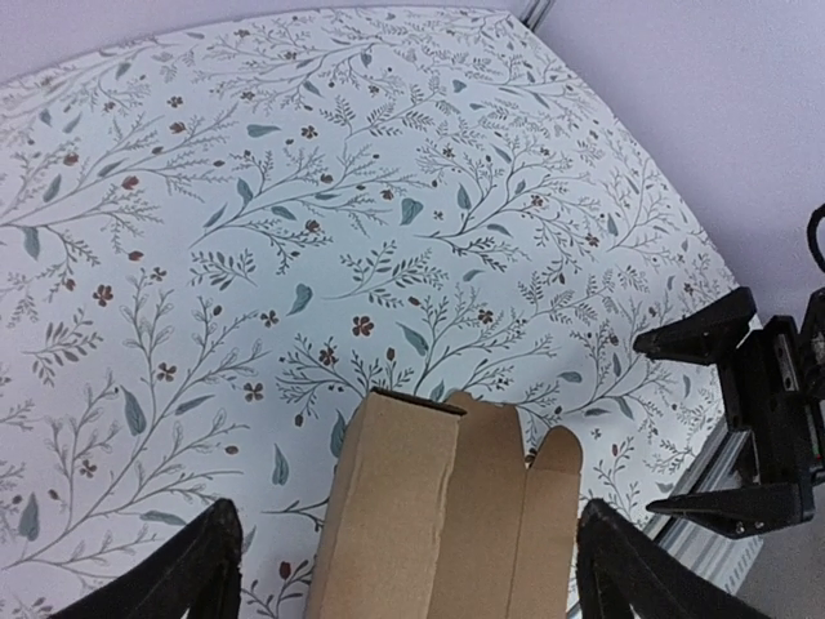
Starting from the centre of the picture, which direction leads away from the floral table cover at (x=267, y=218), right or left?
right

If only the right half of the picture were kept, would the part of the floral table cover at (x=267, y=218) be cropped out?
yes

